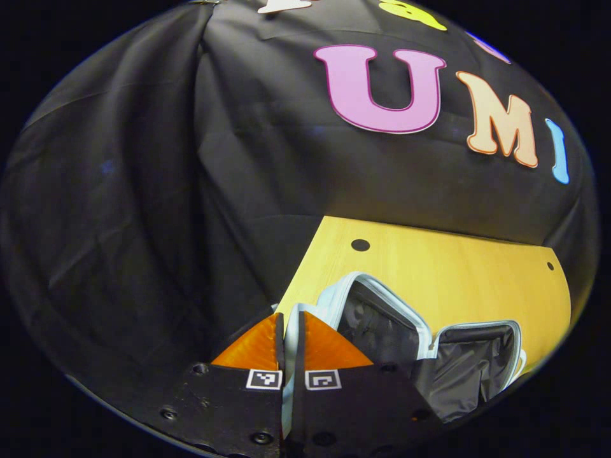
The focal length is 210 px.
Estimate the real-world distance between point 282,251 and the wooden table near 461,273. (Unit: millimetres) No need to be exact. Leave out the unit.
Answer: 628
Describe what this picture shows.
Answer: A gripper with orange fingers holds the pale blue edge of a black-lined bag or case on a light wooden surface, in front of a black cloth with colourful letters on it.
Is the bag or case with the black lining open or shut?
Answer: Open
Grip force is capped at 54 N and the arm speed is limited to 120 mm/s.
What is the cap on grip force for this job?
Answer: 54 N
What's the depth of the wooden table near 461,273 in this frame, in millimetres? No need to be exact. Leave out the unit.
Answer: 423
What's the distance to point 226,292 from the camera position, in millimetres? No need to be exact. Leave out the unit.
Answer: 711
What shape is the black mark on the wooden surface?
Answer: Round
